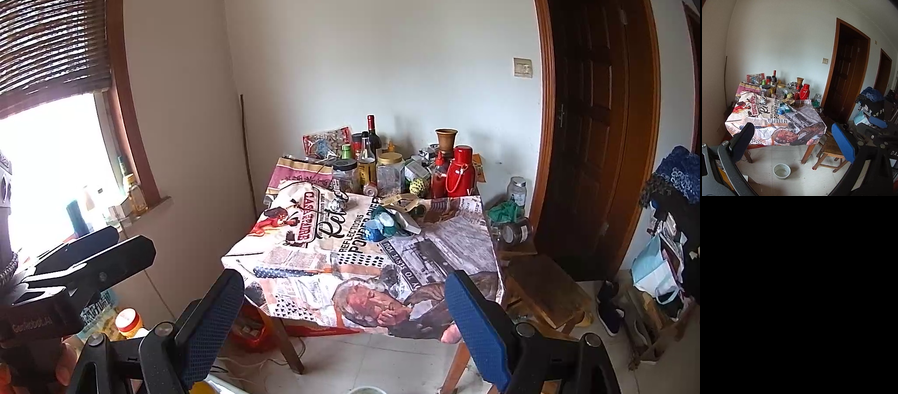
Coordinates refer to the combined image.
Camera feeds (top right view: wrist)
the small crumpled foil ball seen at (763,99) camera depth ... 83 centimeters
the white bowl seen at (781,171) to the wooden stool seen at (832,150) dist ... 63 centimeters
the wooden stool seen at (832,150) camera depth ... 78 centimeters
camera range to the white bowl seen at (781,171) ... 83 centimeters
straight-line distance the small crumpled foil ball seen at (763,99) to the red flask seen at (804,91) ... 42 centimeters
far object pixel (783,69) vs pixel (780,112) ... Pixel (783,69)
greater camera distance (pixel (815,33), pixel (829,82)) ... Pixel (829,82)
